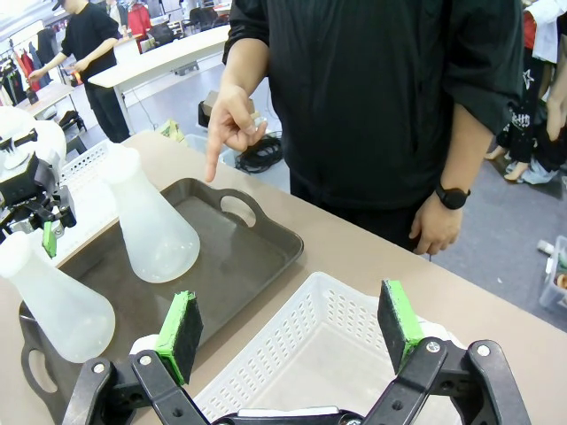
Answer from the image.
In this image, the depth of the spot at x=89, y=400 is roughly 7 cm.
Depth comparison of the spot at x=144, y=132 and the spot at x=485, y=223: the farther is the spot at x=485, y=223.
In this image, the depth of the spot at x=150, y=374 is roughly 8 cm.
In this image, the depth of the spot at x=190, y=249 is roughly 42 cm.
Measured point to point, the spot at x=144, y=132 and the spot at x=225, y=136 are 49 cm apart.
